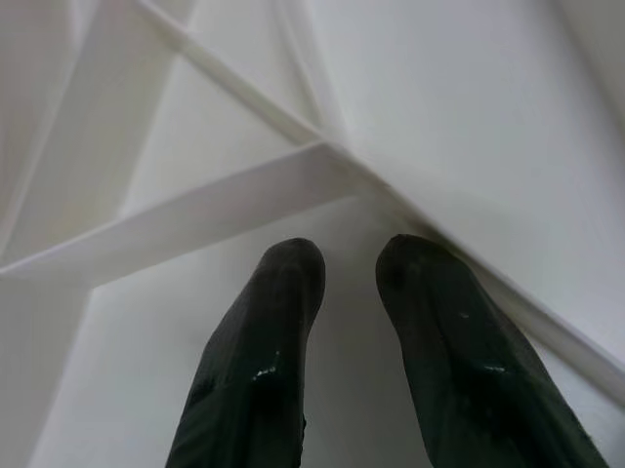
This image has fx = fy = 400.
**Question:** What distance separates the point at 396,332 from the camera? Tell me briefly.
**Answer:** From the viewpoint of this photo, the point at 396,332 is 8.5 centimetres away.

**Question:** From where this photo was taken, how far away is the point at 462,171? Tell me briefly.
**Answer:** From the lens, the point at 462,171 is about 10.4 centimetres away.

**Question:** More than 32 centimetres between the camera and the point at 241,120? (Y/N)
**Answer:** N.

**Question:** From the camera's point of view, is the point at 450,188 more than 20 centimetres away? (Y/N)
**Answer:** N.

